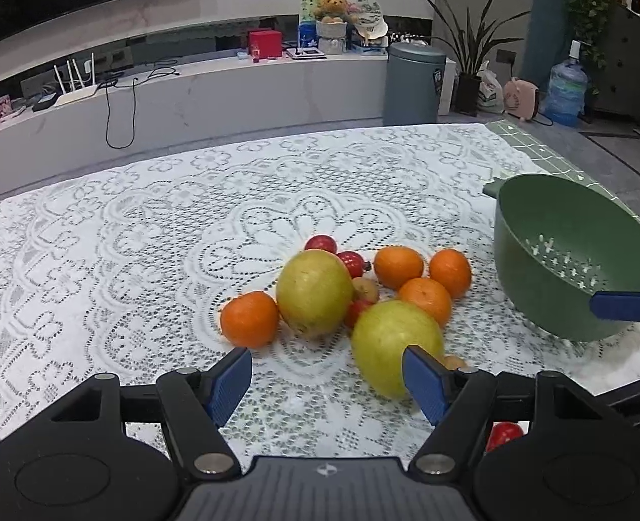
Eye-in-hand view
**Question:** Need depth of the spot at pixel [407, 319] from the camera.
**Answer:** approximately 24.0 centimeters

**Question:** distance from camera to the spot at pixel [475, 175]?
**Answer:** approximately 51.5 centimeters

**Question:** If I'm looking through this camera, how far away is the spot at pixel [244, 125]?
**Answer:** approximately 156.1 centimeters

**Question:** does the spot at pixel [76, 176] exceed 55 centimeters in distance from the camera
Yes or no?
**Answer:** yes

